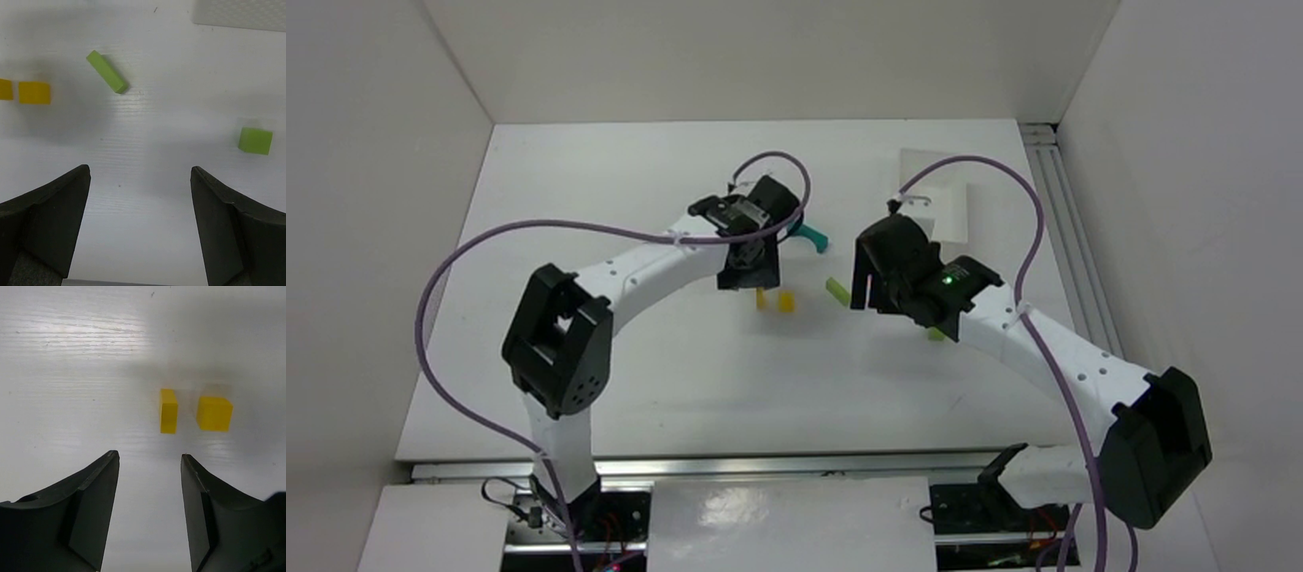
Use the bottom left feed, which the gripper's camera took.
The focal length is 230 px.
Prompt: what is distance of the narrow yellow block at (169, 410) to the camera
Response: 17.4 cm.

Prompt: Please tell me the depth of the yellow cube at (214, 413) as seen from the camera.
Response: 19.7 cm.

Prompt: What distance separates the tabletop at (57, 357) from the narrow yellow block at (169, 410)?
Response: 11.5 cm.

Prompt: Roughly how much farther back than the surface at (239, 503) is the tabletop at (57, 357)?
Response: 14.6 cm.

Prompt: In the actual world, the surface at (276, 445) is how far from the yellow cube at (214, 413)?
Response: 8.8 cm.

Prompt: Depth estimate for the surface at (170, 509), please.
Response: 26.8 cm.

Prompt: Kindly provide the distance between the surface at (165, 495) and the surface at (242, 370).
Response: 15.4 cm.

